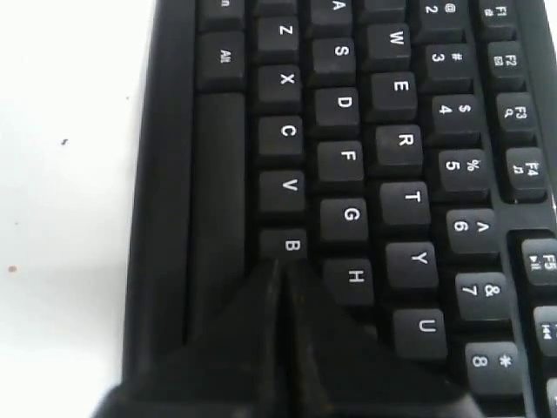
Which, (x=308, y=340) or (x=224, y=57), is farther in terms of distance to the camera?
(x=224, y=57)

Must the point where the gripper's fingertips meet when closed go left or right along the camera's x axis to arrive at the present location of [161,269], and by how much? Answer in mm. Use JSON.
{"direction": "left", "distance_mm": 38}

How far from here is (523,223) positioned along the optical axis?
134 mm

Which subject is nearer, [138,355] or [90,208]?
[138,355]

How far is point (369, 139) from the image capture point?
141 millimetres

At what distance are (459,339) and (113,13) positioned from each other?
17.7 cm

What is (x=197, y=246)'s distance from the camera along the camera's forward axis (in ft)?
0.44

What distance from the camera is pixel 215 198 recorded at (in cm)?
13.8

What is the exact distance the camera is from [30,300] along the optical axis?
5.90 inches

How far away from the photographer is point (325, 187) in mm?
137

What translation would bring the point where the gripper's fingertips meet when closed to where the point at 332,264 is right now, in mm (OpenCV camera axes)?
(15, -12, 9)

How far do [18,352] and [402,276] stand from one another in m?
0.13

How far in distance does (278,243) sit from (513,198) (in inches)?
2.93

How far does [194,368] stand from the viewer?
6.2 centimetres

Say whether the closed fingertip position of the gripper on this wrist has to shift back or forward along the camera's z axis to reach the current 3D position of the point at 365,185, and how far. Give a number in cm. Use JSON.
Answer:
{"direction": "forward", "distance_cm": 1.8}

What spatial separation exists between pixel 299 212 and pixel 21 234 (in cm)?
10.2

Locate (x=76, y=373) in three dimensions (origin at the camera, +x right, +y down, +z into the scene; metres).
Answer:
(-0.067, 0.060, 0.143)

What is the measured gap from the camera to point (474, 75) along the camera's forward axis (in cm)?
14.7

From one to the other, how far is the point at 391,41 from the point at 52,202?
0.441 feet

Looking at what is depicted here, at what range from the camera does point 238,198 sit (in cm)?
13.7

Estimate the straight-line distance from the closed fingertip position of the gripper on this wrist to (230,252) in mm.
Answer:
25

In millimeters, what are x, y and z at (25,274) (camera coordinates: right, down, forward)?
(-89, 29, 152)

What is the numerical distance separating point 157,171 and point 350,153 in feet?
0.21

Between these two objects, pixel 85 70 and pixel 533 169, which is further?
pixel 85 70

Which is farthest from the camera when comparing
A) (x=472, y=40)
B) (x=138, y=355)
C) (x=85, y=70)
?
(x=85, y=70)

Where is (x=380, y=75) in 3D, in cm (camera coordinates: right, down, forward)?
(3.5, -3.9, 14.6)

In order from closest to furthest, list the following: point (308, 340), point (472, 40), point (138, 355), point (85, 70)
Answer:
point (308, 340)
point (138, 355)
point (472, 40)
point (85, 70)
